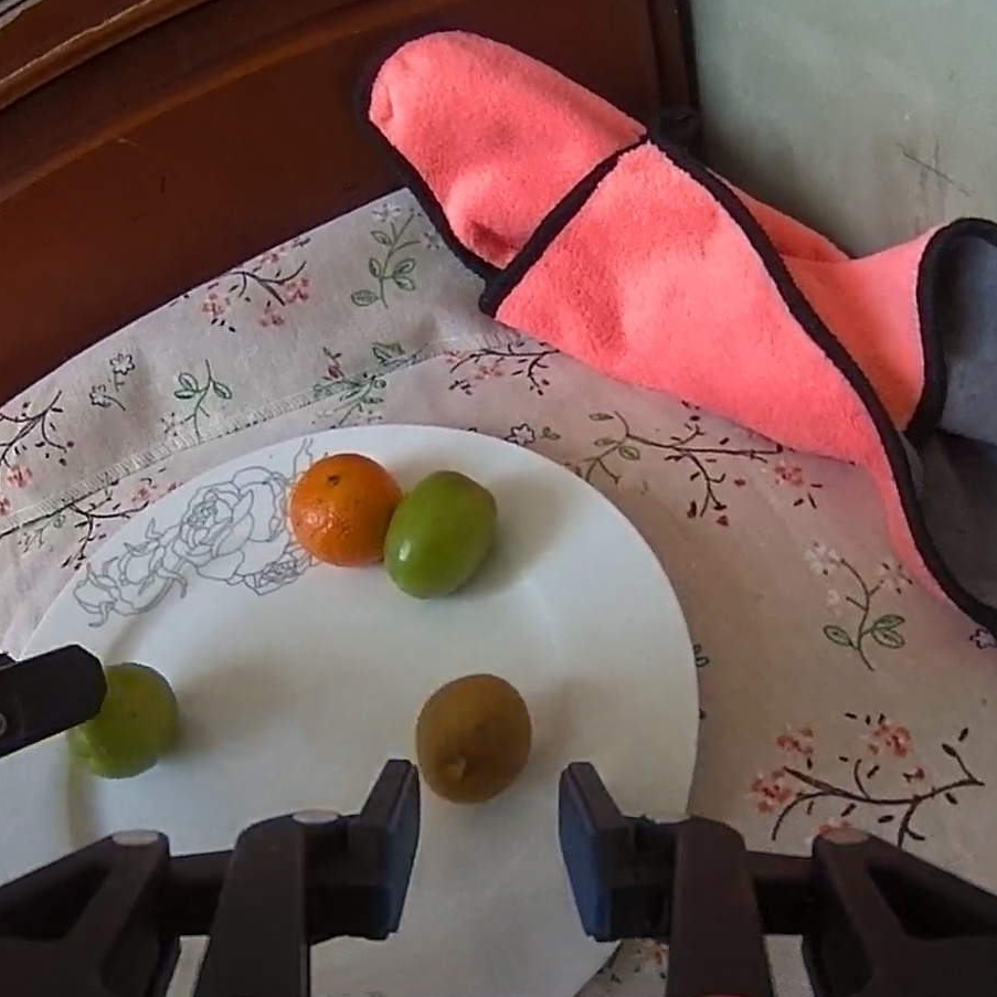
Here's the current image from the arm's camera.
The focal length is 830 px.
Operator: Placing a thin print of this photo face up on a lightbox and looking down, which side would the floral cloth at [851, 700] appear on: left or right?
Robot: right
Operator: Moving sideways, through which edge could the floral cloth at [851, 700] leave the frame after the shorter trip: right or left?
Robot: right
